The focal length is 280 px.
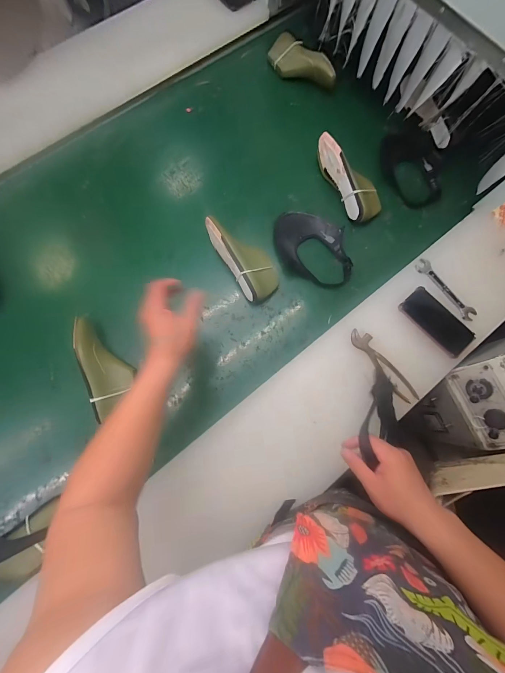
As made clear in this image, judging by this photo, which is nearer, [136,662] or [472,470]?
[136,662]

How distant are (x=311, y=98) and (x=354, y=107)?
14.0 cm

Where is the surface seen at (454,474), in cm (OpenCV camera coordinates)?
(42.6, 29.2, 58.7)

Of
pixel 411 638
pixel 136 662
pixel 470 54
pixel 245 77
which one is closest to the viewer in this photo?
pixel 136 662

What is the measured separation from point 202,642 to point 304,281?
0.639 meters

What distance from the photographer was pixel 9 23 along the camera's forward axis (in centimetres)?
62.9

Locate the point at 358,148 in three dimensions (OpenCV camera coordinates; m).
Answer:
(0.330, -0.584, 0.864)

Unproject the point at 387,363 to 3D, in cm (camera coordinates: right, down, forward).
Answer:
(29.2, 5.9, 60.3)

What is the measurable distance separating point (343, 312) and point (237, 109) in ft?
2.566

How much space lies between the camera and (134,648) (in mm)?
180

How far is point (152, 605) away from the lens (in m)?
0.210

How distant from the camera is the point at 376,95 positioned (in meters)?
0.747

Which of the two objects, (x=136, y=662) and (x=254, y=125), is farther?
(x=254, y=125)

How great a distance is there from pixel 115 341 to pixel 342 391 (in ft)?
1.742

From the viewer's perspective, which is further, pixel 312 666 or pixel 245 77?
pixel 245 77

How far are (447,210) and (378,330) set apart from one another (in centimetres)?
40.7

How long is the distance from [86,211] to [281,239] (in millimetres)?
505

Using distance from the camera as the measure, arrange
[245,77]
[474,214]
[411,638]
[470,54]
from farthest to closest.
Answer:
[245,77]
[474,214]
[470,54]
[411,638]

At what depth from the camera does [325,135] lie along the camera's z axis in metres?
0.696

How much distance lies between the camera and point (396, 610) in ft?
0.761

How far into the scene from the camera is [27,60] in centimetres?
69.5

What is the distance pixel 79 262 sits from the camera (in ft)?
2.290

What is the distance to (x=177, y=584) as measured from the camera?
0.228m
